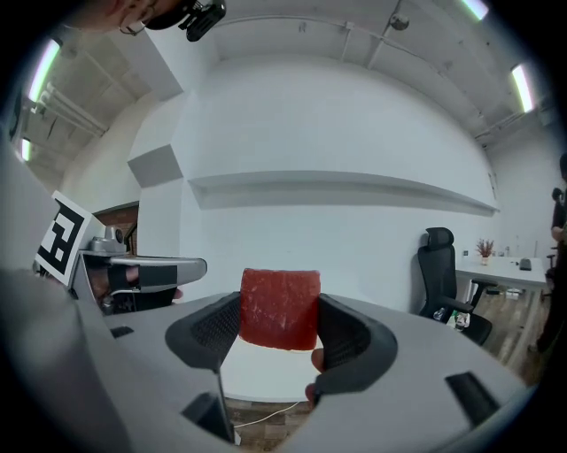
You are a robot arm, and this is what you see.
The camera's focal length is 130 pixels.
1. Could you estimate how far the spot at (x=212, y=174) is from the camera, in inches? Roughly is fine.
The camera is 26 in from the spot at (x=212, y=174).
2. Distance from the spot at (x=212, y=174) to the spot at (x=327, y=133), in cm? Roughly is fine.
Straight line: 71 cm.
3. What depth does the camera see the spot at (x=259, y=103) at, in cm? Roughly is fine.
Somewhere near 72 cm.
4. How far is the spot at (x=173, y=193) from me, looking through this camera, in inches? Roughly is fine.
It's about 24 in away.
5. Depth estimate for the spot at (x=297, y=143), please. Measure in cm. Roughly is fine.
Depth: 68 cm.
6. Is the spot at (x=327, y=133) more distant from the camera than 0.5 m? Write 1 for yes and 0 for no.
1
